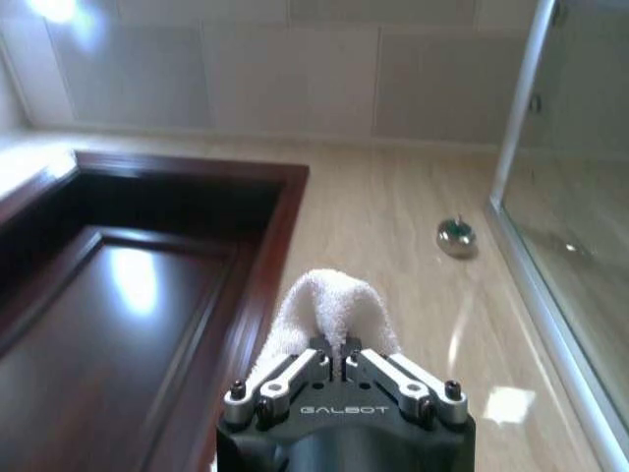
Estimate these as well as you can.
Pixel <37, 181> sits 37.7 inches from the camera.
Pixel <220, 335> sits 28.6 inches from the camera.
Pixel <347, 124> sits 46.9 inches from the camera.
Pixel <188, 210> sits 40.7 inches from the camera.
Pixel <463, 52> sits 40.8 inches from the camera.
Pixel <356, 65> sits 43.5 inches from the camera.
